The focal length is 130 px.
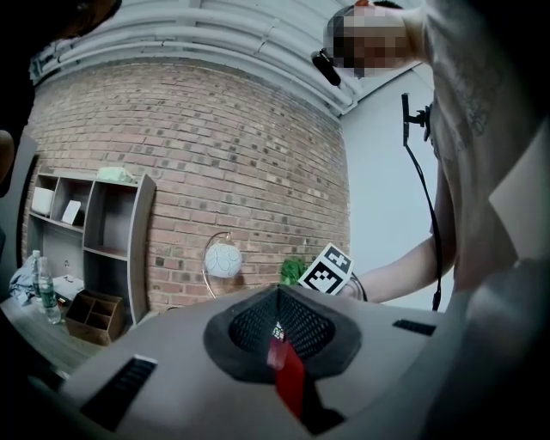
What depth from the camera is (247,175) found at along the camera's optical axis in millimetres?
707

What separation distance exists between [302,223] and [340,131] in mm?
1311

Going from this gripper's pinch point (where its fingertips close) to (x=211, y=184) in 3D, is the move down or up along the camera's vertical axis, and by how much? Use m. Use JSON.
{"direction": "up", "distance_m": 0.238}

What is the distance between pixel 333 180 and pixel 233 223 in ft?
2.982

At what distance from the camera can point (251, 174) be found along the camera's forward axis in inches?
28.21

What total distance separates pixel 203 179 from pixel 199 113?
0.457 meters

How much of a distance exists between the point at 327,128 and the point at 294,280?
1.456 m

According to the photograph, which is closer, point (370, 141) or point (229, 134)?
point (229, 134)

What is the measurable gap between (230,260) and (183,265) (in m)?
0.311

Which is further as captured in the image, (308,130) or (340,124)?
(340,124)

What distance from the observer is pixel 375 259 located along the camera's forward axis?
33.67 inches

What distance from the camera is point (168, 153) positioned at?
516 mm

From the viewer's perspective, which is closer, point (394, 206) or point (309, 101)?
point (394, 206)

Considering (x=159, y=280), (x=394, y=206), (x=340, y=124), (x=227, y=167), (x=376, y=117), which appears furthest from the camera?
(x=340, y=124)

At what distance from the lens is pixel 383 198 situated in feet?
2.869

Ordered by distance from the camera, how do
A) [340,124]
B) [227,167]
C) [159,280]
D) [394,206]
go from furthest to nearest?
[340,124] → [394,206] → [227,167] → [159,280]

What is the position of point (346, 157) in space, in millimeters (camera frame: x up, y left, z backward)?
(680, -782, -1217)

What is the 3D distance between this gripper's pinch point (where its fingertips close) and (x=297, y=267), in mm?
571

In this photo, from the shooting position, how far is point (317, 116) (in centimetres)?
109.5

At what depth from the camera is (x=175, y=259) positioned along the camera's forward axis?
19.91 inches

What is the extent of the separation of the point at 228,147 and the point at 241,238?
0.528 m

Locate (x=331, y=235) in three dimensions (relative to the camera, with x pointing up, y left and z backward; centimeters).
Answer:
(-12.4, -44.7, -96.7)

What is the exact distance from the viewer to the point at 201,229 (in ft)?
1.885

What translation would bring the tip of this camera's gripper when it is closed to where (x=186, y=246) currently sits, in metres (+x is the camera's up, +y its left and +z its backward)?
(-0.069, 0.425, -0.424)

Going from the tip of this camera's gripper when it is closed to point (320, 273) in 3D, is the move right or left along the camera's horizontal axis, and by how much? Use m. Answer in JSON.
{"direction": "right", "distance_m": 0.071}

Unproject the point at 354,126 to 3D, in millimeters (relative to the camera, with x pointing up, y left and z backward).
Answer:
(1070, -911, -1146)

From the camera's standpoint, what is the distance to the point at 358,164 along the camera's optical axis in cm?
109.5
